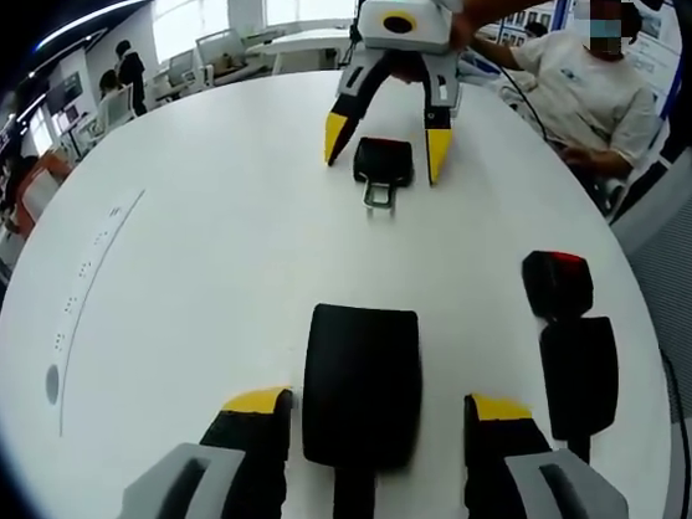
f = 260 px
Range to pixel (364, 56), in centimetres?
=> 20.0 cm
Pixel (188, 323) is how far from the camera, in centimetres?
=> 14.8 cm
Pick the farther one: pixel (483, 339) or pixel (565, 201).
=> pixel (565, 201)
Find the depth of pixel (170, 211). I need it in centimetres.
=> 21.8 cm
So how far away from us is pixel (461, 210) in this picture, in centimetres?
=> 20.5 cm
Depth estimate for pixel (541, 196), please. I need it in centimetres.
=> 22.4 cm
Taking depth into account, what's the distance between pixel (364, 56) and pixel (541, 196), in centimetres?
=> 23.4 cm
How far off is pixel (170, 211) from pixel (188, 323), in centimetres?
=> 13.3 cm
